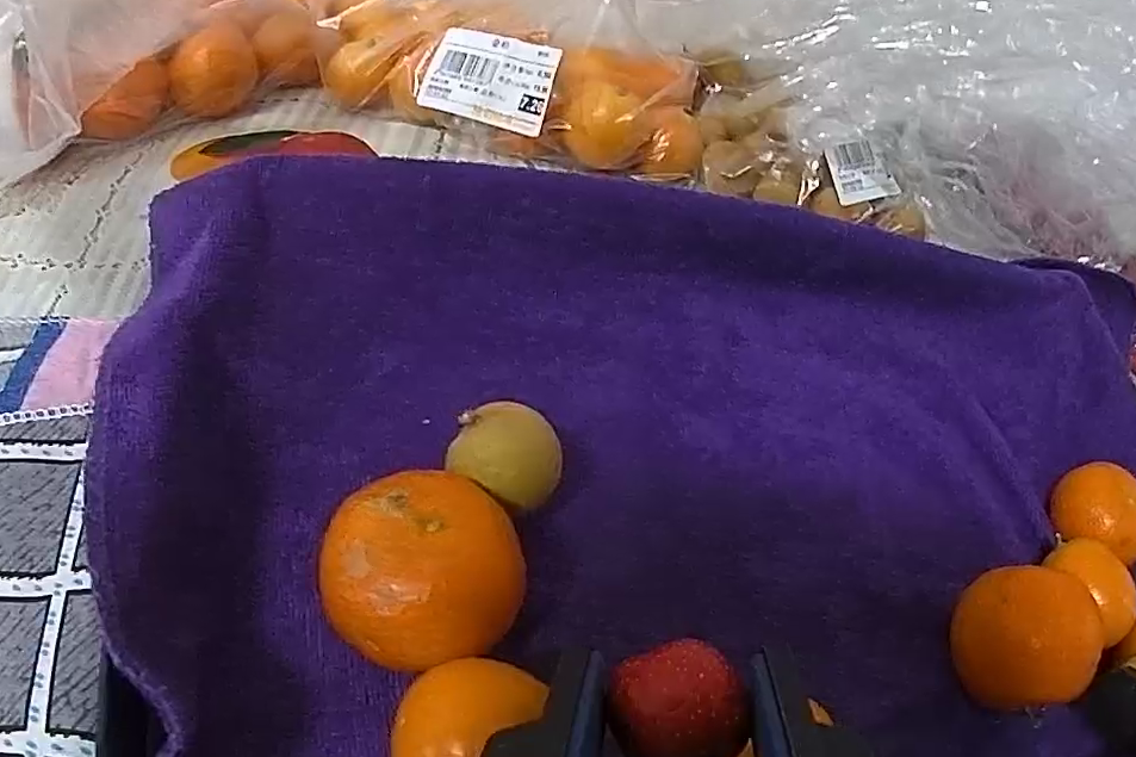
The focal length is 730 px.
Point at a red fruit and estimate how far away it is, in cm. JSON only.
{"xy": [676, 701], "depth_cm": 11.0}
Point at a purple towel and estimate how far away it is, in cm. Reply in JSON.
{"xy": [808, 422], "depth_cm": 22.6}
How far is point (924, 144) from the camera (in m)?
0.280
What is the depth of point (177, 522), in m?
0.120
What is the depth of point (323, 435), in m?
0.166
